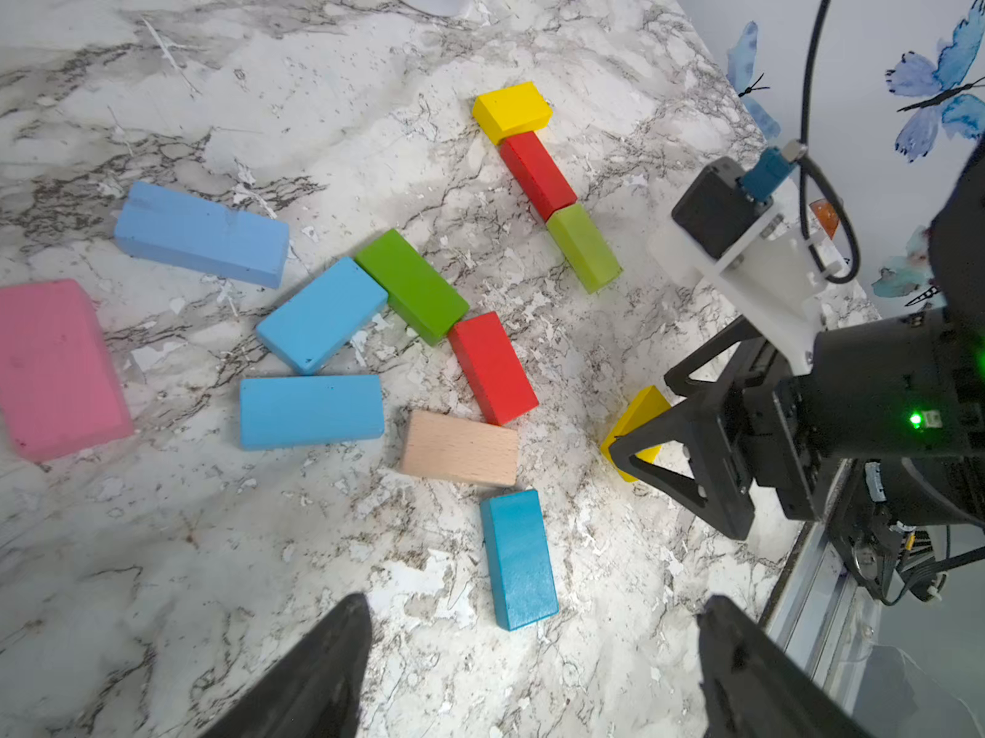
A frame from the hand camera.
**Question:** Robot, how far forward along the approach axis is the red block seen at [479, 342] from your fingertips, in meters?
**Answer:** Approx. 0.159 m.

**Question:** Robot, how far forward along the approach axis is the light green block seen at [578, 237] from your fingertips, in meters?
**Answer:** Approx. 0.250 m.

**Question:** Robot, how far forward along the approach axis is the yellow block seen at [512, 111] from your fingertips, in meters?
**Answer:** Approx. 0.298 m.

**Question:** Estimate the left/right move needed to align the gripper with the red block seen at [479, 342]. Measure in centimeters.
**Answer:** 3.0 cm left.

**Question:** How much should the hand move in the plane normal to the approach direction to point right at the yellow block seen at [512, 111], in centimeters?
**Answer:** 1.5 cm left and 11.4 cm up.

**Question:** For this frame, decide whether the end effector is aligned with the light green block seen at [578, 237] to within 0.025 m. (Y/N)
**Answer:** N.

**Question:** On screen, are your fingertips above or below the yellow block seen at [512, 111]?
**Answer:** Below.

